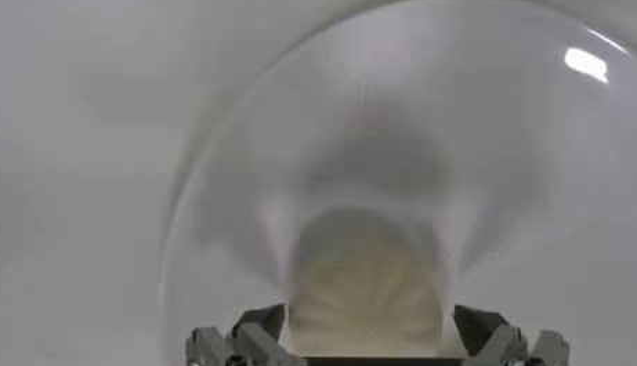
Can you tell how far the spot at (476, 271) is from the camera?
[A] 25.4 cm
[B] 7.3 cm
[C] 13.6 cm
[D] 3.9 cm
A
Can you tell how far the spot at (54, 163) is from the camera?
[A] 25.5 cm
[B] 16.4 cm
A
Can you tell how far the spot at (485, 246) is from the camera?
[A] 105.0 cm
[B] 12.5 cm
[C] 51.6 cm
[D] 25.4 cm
D
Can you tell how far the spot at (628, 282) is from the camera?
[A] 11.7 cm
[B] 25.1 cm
B
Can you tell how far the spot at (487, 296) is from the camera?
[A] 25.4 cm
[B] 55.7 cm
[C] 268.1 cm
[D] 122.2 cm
A
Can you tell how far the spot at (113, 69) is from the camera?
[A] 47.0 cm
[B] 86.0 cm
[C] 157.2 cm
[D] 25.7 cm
D
